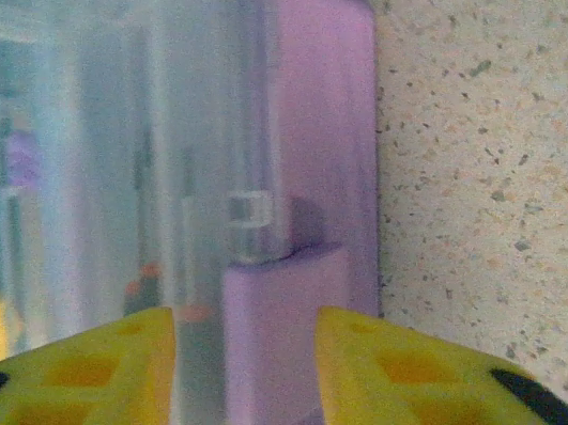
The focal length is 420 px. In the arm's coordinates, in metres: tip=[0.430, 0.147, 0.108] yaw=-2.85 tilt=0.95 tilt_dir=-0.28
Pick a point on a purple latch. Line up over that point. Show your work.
Purple latch: at (279, 308)
Going straight down, the gripper lands at: (444, 262)
Gap right in the image ≈ -0.012 m
Gap up in the image ≈ -0.004 m
Image right, in the arm's axes = (cos(yaw), sin(yaw)) = (cos(-2.85), sin(-2.85)) = (-0.958, -0.287)
Image up, in the arm's axes = (-sin(yaw), cos(yaw)) = (0.287, -0.958)
Move = gap right * image right + gap up * image up = -0.012 * (-0.958, -0.287) + (-0.004) * (0.287, -0.958) = (0.010, 0.007) m
Target = tip + move = (0.430, 0.147) + (0.010, 0.007) = (0.440, 0.154) m
Distance to move = sqrt(0.010^2 + 0.007^2) = 0.012 m
Lined up already (within 0.02 m)? 0.012 < 0.02, so yes
